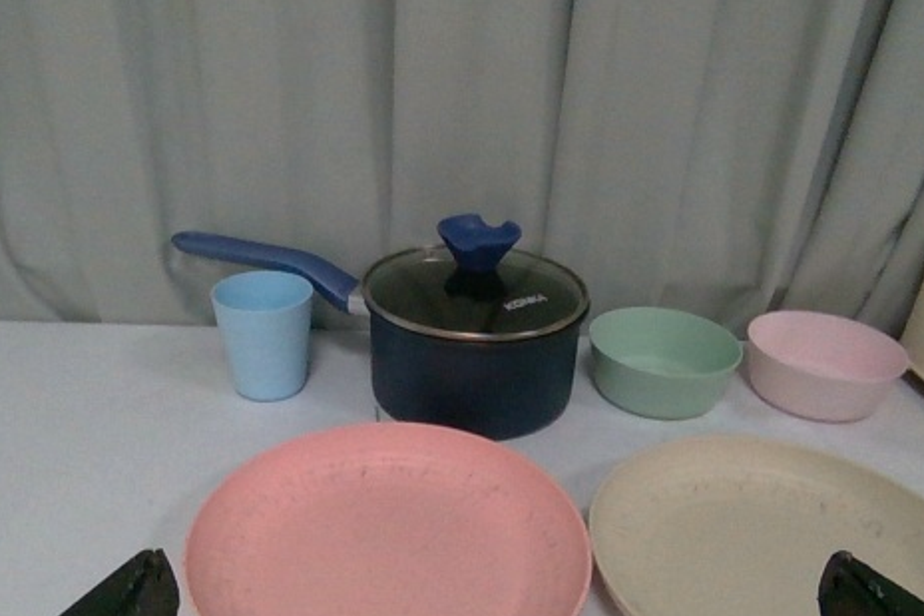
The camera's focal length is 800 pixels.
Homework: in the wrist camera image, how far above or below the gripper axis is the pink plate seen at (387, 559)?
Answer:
250 mm down
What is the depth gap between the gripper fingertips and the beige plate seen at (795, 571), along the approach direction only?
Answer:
270 mm
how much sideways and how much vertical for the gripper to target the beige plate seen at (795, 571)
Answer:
218 mm to the right, then 253 mm down
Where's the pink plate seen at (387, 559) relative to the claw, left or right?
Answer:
Left
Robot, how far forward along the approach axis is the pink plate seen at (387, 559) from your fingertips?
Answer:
278 mm
